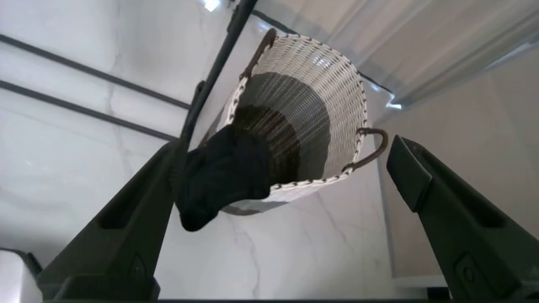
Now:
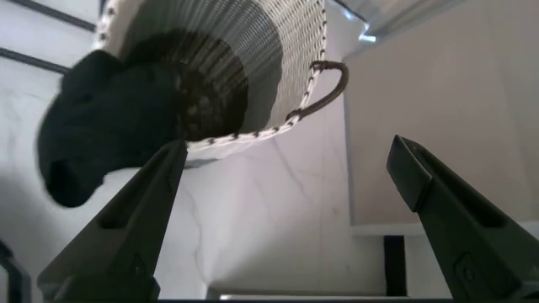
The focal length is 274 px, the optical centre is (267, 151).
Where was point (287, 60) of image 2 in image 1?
[334, 127]
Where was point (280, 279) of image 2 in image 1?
out of view
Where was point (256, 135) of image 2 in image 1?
[324, 181]
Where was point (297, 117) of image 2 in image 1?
[351, 169]
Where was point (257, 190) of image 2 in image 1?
[305, 237]
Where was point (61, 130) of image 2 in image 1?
[210, 172]
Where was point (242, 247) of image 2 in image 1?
[294, 289]
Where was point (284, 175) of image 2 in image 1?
[328, 225]
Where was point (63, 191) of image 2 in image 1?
[194, 217]
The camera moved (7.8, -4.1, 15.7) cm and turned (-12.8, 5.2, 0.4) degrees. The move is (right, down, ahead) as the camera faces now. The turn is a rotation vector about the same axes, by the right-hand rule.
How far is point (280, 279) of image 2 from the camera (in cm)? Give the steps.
Same point in image 1: out of view, so can't triangulate
Depth ≈ 85.8 cm
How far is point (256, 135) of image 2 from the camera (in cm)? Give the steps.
Same point in image 1: (324, 181)
Lens distortion: small
Without the rotation = (324, 181) rotated by (12.8, -5.2, -0.4) degrees = (298, 119)
Shift in x = 298 − 256 = 42 px
Pixels from centre = 298 − 267 = 31 px
Depth = (focal length × move right − pixels from centre × move ahead) / shift = (274 × 7.8 − 31 × 15.7) / 42 = (2137.2 − 486.7) / 42 = 1650.5 / 42 = 39.3 cm
